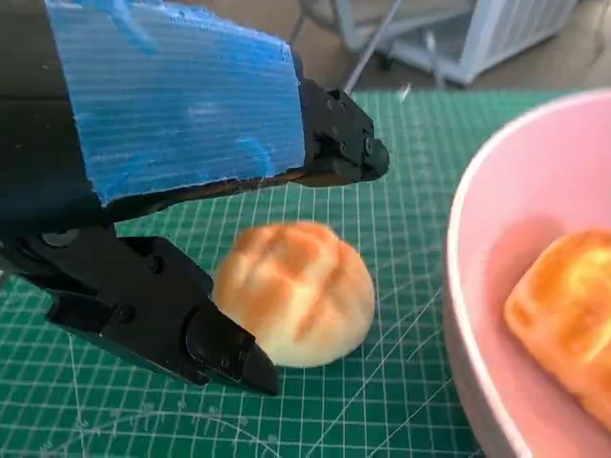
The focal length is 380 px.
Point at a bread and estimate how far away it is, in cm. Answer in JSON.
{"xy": [291, 283], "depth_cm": 16.0}
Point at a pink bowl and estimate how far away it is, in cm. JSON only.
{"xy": [536, 185], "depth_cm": 16.3}
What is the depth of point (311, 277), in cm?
16.3
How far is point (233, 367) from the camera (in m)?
0.097
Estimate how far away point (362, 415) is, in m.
0.169
